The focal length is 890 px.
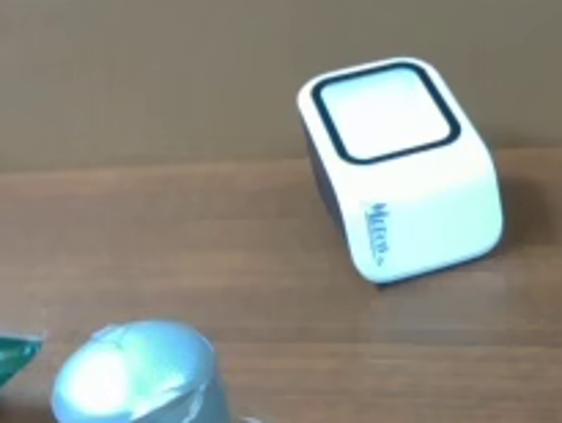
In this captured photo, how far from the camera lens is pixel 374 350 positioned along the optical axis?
443 mm

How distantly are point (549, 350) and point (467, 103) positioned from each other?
246mm

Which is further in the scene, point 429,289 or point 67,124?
point 67,124

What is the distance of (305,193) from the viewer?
61.8 centimetres

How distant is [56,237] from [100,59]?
0.143 meters

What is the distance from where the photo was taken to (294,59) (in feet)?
2.090

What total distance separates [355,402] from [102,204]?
317 millimetres

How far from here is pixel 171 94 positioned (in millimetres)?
683

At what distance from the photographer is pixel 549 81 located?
0.587 metres

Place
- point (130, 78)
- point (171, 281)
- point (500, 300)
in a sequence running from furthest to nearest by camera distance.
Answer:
point (130, 78), point (171, 281), point (500, 300)

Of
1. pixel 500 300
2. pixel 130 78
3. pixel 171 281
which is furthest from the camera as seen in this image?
pixel 130 78

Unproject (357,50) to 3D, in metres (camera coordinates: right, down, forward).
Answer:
(0.055, -0.113, 0.620)

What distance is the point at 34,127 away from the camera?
2.419 feet

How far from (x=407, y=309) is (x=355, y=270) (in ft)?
0.179

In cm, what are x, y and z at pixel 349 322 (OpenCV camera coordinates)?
(3.7, 5.8, 46.7)

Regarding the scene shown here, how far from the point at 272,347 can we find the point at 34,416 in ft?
0.389

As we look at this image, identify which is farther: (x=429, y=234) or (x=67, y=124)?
(x=67, y=124)

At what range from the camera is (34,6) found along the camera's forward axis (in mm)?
681

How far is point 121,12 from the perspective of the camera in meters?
0.660

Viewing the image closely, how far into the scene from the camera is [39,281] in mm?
579

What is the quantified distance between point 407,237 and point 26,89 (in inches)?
14.67

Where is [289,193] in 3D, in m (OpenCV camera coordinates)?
(0.008, -0.013, 0.623)
